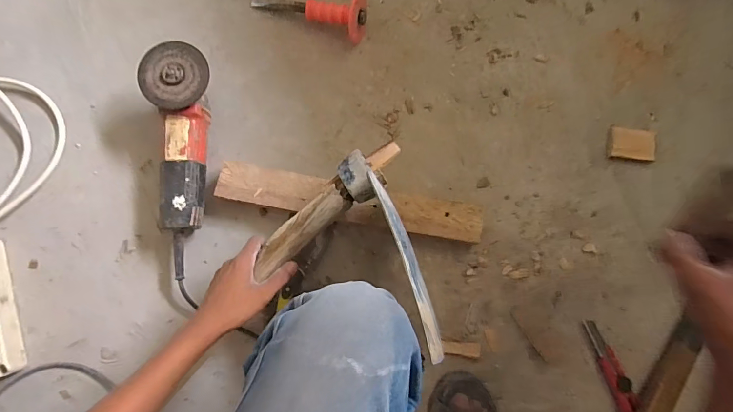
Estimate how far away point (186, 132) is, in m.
0.540
